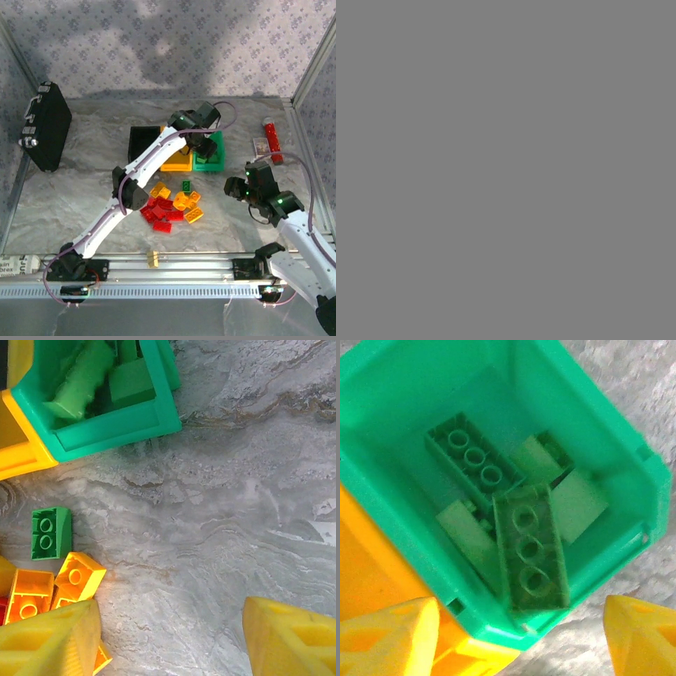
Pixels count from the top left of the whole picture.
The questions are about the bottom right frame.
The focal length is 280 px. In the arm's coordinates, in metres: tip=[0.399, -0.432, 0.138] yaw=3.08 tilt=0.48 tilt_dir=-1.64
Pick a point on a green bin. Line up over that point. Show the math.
Green bin: pixel (394, 389)
Going straight down, the gripper lands at: (520, 578)
Offset right in the picture ≈ -0.067 m
Offset up in the picture ≈ 0.102 m
Picture right, in the arm's axes = (cos(yaw), sin(yaw)) = (cos(3.08), sin(3.08)) = (-0.998, 0.062)
Picture up, in the arm's axes = (-sin(yaw), cos(yaw)) = (-0.062, -0.998)
Move = offset right × picture right + offset up × picture up = -0.067 × (-0.998, 0.062) + 0.102 × (-0.062, -0.998) = (0.061, -0.106) m
Goal = tip + move = (0.399, -0.432) + (0.061, -0.106) = (0.460, -0.538) m
Length of the move = √(0.061² + (-0.106)²) = 0.122 m
Lined up before moving (within 0.02 m)? 0.122 ≥ 0.02, so no
